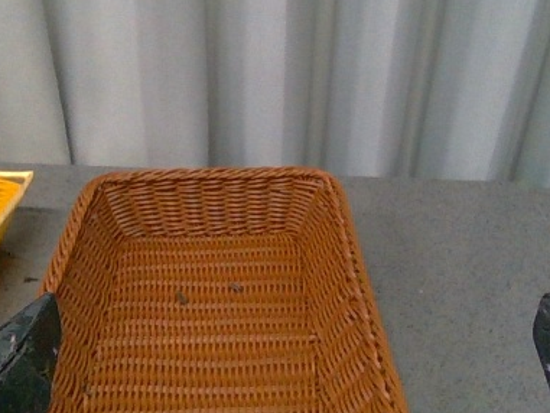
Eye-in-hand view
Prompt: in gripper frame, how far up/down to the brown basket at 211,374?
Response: down 25.9cm

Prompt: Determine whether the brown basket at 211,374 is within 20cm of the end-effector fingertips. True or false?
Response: false

